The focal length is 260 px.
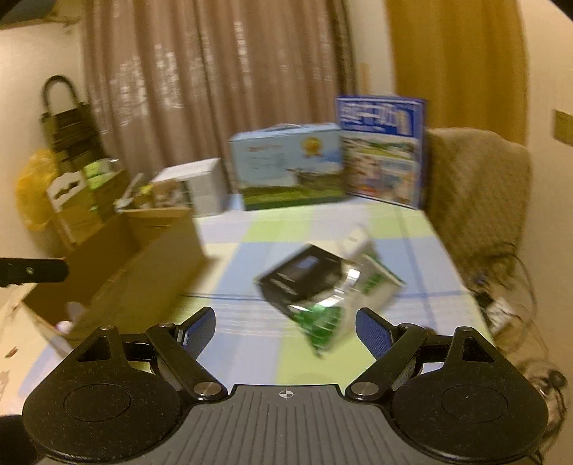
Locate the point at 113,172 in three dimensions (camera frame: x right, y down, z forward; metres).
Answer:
(-1.020, -0.445, 1.316)

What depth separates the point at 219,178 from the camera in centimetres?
75.6

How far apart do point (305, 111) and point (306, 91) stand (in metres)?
0.127

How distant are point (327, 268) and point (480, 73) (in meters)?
0.756

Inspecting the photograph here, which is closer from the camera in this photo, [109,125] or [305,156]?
[305,156]

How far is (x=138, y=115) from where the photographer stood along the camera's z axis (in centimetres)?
149.0

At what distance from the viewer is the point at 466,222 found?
697 mm

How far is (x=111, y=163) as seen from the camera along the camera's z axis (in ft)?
4.324

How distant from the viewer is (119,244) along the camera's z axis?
1.767 ft

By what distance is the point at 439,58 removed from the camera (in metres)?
0.516

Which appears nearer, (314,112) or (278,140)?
(278,140)

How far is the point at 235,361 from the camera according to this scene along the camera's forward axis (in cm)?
34.4

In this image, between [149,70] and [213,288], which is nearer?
[213,288]

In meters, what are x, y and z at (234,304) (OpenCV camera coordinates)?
(-0.087, 0.097, 0.444)

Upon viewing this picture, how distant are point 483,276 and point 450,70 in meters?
0.696

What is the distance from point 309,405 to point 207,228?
2.196ft

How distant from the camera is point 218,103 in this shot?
4.556 feet

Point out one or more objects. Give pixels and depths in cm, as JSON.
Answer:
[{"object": "black box", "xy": [301, 275], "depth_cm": 41.6}, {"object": "packet", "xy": [337, 308], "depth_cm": 35.6}]
